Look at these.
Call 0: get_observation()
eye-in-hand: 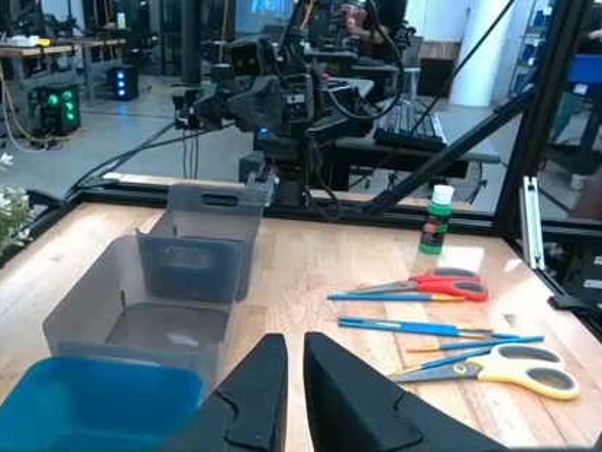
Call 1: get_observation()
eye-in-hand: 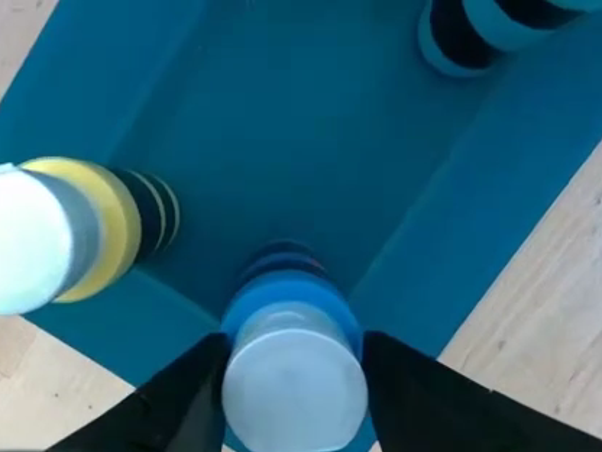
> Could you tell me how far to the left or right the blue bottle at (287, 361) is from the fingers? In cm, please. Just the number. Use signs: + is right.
-0.3
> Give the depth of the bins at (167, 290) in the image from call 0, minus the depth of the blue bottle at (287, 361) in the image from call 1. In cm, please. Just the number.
45.5
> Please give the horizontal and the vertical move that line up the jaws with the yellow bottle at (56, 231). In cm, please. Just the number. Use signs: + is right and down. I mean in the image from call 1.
[-4.4, -3.3]
